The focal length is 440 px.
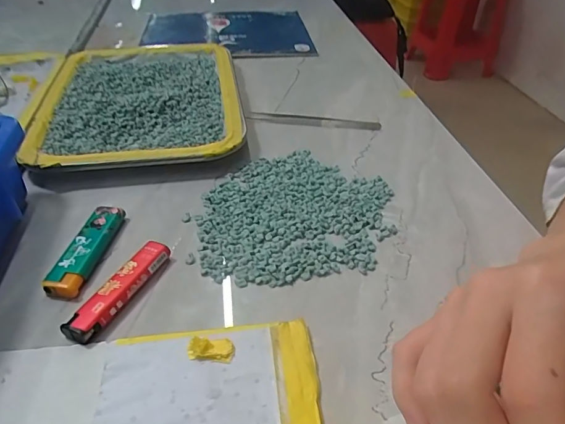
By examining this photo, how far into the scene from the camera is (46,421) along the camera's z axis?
0.209m

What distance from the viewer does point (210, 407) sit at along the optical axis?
213 millimetres

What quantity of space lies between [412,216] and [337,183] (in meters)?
0.065

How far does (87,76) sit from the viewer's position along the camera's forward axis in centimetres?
50.5

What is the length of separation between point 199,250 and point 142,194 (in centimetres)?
8.8

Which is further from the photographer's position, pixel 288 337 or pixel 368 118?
pixel 368 118

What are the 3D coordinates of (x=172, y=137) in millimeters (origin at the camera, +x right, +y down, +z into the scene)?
(-97, -66, 388)

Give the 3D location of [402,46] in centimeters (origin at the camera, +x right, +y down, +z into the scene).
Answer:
(55.0, -75.6, 201.6)

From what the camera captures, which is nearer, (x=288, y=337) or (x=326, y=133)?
(x=288, y=337)

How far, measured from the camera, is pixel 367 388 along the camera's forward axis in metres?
0.228

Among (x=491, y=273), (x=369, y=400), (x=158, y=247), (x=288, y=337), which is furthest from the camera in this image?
(x=158, y=247)

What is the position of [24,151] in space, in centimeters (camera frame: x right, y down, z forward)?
(-21.2, -5.0, 35.9)

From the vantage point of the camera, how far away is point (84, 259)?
0.930ft

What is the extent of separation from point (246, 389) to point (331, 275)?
9.6 centimetres

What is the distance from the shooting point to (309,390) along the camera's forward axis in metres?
0.222

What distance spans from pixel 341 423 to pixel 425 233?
160 millimetres

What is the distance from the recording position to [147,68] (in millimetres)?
529

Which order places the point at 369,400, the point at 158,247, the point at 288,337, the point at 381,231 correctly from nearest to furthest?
the point at 369,400
the point at 288,337
the point at 158,247
the point at 381,231

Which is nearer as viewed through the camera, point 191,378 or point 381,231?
point 191,378

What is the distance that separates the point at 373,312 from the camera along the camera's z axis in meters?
0.266

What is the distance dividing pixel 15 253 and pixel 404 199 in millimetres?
290

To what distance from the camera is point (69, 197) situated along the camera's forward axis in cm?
35.5

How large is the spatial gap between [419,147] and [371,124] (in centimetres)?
5.4
